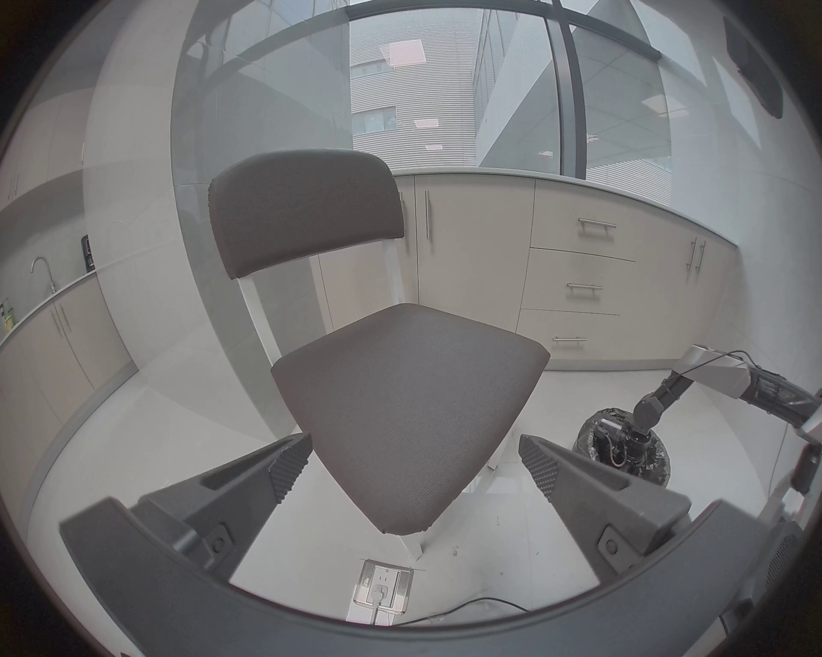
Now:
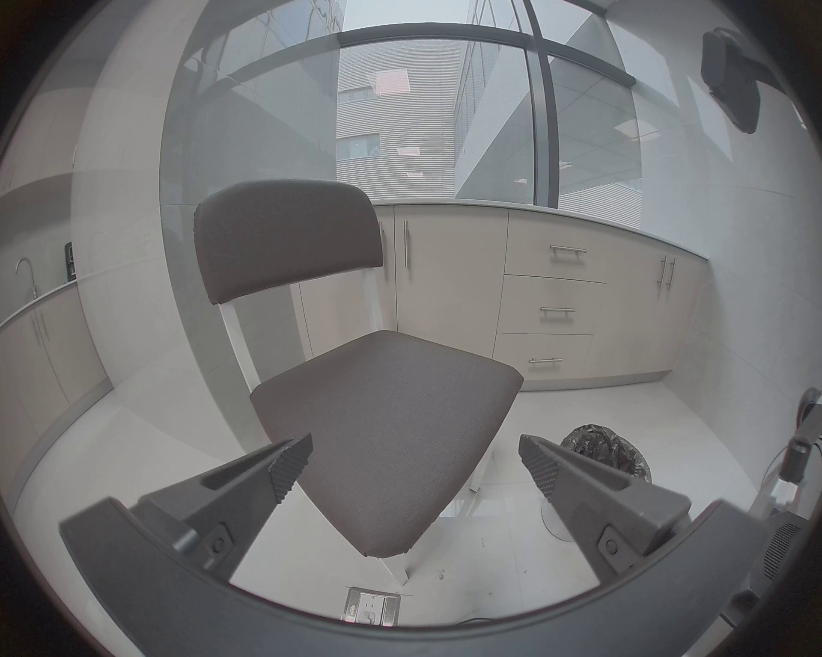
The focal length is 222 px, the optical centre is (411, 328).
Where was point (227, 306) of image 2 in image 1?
[246, 280]
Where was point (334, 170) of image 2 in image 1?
[350, 145]
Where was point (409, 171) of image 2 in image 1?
[428, 143]
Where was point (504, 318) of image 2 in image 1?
[528, 294]
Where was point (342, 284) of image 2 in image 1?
[362, 258]
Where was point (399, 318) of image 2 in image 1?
[421, 290]
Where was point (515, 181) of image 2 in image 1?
[540, 154]
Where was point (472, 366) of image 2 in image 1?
[497, 340]
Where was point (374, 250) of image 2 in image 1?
[395, 220]
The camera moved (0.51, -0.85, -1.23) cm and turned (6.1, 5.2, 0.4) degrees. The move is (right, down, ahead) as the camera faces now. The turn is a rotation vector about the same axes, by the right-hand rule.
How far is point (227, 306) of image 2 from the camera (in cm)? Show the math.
In image 1: (246, 280)
Lens distortion: too large to triangulate
Estimated depth ≈ 31.4 cm
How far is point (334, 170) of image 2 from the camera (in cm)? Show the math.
In image 1: (350, 145)
Lens distortion: too large to triangulate
Estimated depth ≈ 105.9 cm
